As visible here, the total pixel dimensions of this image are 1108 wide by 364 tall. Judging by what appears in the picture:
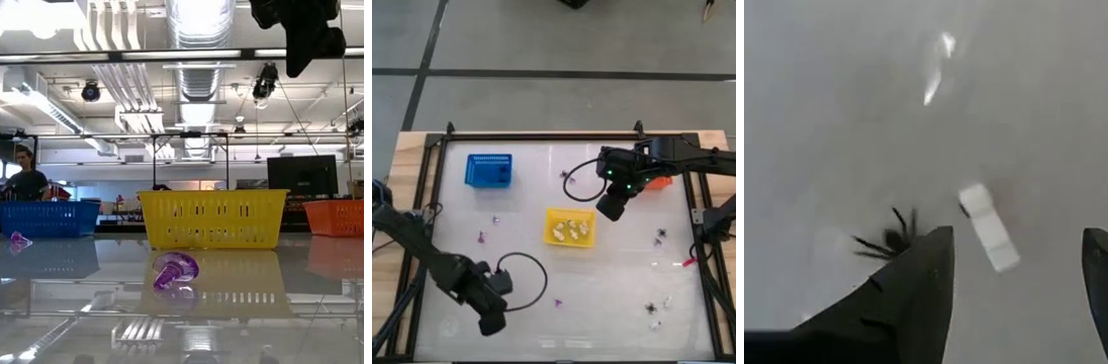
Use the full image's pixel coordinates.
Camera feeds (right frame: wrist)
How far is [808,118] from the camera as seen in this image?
0.154m

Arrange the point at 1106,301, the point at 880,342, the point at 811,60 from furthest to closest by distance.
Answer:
the point at 811,60 → the point at 1106,301 → the point at 880,342

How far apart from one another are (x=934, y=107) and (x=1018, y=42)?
0.041m

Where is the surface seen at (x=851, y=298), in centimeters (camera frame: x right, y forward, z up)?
(-1.2, 7.0, -1.9)

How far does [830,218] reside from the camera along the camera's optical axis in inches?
6.40

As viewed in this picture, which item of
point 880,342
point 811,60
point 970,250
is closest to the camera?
point 880,342

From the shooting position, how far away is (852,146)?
0.158 metres

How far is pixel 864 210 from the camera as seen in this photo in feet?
0.536

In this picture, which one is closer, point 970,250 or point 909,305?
point 909,305

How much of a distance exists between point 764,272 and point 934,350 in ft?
0.333

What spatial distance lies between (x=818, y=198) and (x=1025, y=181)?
81 millimetres

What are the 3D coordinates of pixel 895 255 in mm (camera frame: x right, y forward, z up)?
(-11, 168, -29)

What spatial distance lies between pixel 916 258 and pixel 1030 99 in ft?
0.326

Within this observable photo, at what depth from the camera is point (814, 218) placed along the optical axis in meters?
0.162

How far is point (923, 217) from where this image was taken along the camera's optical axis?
0.166 m

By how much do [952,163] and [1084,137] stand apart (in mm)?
57

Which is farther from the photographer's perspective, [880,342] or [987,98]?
[987,98]

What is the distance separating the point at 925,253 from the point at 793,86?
0.300ft

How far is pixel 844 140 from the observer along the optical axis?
0.157 meters

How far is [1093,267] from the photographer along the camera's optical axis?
0.093 m

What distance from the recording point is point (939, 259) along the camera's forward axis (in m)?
0.086

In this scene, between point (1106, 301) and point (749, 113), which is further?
point (749, 113)

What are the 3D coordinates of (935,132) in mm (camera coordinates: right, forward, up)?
(4, 160, 19)
